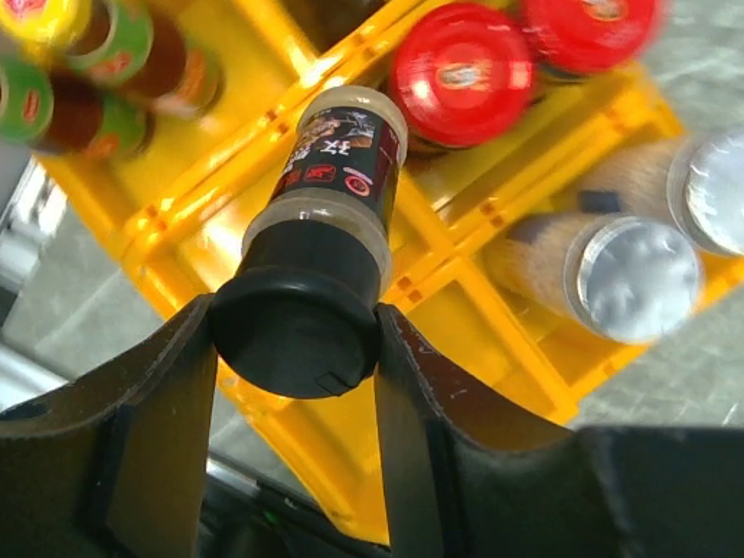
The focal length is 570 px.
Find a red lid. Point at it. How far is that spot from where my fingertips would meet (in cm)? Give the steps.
Where the fingertips would meet: at (301, 313), depth: about 14.9 cm
Red lid: at (462, 62), depth: about 25.7 cm
Forward = object depth - fingertip depth = 25.7 - 14.9 = 10.8 cm
Right of the fingertips: about 6.9 cm
Down from the fingertips: about -10.1 cm
Straight-line distance = sqrt(forward^2 + right^2 + down^2) = sqrt(10.8^2 + 6.9^2 + (-10.1)^2) = 16.3 cm
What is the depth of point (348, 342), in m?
0.124
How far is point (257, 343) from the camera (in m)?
0.129
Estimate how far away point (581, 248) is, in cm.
25.9
